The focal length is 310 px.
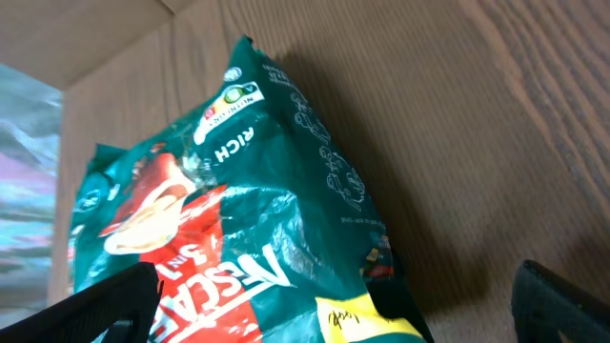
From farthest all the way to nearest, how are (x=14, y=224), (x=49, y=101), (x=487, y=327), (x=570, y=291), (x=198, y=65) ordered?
(x=14, y=224)
(x=49, y=101)
(x=198, y=65)
(x=487, y=327)
(x=570, y=291)

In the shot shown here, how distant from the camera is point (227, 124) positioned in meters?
0.164

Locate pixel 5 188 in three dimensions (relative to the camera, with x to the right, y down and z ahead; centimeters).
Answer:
(-57.5, 3.1, 58.3)

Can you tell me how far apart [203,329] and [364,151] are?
150mm

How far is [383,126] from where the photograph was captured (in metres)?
0.216

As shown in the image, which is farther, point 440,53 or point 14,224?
point 14,224

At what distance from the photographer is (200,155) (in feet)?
0.548

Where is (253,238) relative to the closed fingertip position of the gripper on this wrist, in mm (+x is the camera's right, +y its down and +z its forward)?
(-25, -2, 51)

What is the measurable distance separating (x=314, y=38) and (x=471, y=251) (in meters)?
0.201

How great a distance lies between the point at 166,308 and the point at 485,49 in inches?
10.17

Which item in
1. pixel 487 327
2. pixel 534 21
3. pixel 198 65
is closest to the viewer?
pixel 487 327

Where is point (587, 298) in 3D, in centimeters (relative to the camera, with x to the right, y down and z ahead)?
(5.6, 2.6, 6.2)

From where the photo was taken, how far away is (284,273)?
13.9 cm

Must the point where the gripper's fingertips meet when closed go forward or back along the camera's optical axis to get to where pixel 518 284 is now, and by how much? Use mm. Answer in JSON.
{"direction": "back", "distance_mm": 17}

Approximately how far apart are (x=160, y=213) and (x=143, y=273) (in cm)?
8.6

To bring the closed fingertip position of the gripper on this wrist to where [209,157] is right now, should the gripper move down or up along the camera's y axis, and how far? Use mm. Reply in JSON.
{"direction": "up", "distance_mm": 41}

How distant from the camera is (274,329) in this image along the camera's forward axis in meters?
0.163

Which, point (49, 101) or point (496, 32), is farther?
point (49, 101)

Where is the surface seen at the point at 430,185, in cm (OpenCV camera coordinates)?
(7.7, 0.8, 19.3)

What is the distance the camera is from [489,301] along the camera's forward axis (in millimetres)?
86

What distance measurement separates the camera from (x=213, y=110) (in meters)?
0.170

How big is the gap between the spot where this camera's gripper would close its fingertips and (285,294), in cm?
7.3

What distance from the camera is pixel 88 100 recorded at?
1.253 ft

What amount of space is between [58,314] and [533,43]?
256mm

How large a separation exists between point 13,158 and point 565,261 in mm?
738

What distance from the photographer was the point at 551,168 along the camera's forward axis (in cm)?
17.0
